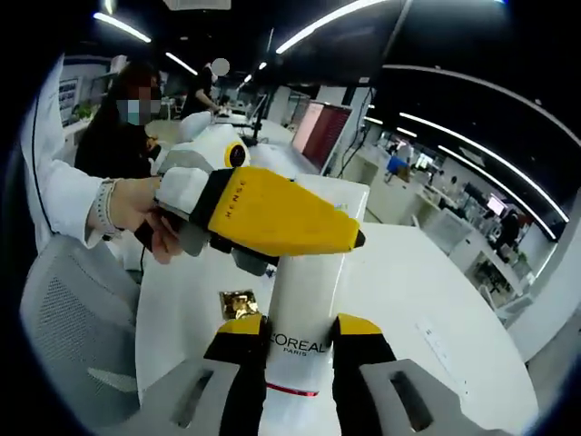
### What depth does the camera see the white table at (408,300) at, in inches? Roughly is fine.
The white table at (408,300) appears at a camera distance of 17 inches.

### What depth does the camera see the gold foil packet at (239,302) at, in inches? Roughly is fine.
The gold foil packet at (239,302) appears at a camera distance of 12 inches.

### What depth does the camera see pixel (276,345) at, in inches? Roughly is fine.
Pixel (276,345) appears at a camera distance of 4 inches.

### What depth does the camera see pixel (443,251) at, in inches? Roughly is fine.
Pixel (443,251) appears at a camera distance of 60 inches.

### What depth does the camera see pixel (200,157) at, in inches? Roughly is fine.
Pixel (200,157) appears at a camera distance of 5 inches.

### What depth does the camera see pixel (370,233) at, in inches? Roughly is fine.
Pixel (370,233) appears at a camera distance of 27 inches.

